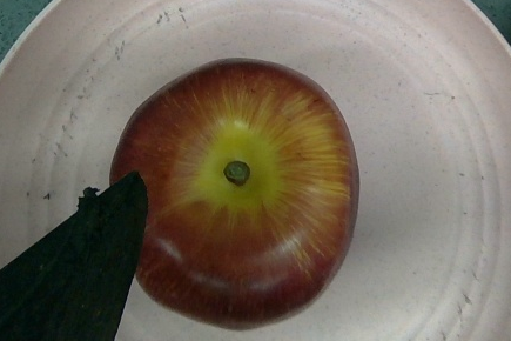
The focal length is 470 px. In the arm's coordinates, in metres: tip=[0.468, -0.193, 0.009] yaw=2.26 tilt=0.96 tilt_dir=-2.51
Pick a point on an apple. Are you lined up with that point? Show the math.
Apple: at (240, 148)
Spot straight below the gripper: (323, 209)
Offset right in the image ≈ -0.023 m
Offset up in the image ≈ 0.015 m
Image right, in the arm's axes = (cos(yaw), sin(yaw)) = (cos(2.26), sin(2.26)) = (-0.636, 0.772)
Image up, in the arm's axes = (-sin(yaw), cos(yaw)) = (-0.772, -0.636)
Move = offset right × image right + offset up × image up = -0.023 × (-0.636, 0.772) + 0.015 × (-0.772, -0.636) = (0.003, -0.027) m
Target = tip + move = (0.468, -0.193) + (0.003, -0.027) = (0.471, -0.220) m
Distance to move = √(0.003² + (-0.027)²) = 0.027 m
Lined up (within 0.02 m)? 0.027 ≥ 0.02, so no
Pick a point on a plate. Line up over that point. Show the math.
Plate: at (443, 291)
Spot straight below the gripper: (323, 209)
Offset right in the image ≈ 0.064 m
Offset up in the image ≈ -0.015 m
Image right, in the arm's axes = (cos(yaw), sin(yaw)) = (cos(2.26), sin(2.26)) = (-0.636, 0.772)
Image up, in the arm's axes = (-sin(yaw), cos(yaw)) = (-0.772, -0.636)
Move = offset right × image right + offset up × image up = 0.064 × (-0.636, 0.772) + (-0.015) × (-0.772, -0.636) = (-0.029, 0.059) m
Target = tip + move = (0.468, -0.193) + (-0.029, 0.059) = (0.439, -0.134) m
Distance to move = √((-0.029)² + 0.059²) = 0.066 m
Lined up already (within 0.02 m)? 0.066 ≥ 0.02, so no
